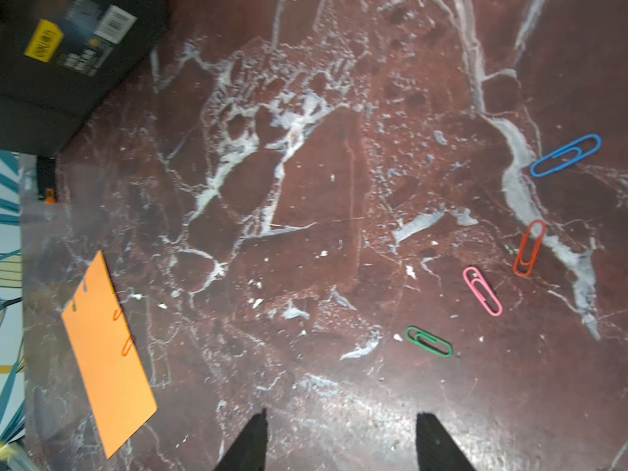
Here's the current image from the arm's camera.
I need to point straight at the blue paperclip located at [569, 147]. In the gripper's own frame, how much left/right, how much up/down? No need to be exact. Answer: 111 mm right, 65 mm up.
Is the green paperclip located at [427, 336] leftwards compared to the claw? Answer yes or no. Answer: No.
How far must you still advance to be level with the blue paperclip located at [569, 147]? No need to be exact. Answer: About 94 mm.
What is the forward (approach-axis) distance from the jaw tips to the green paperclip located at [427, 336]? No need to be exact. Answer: About 83 mm.
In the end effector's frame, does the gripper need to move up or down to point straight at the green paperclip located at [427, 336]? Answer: Down.
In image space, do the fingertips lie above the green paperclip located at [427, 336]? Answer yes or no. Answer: No.
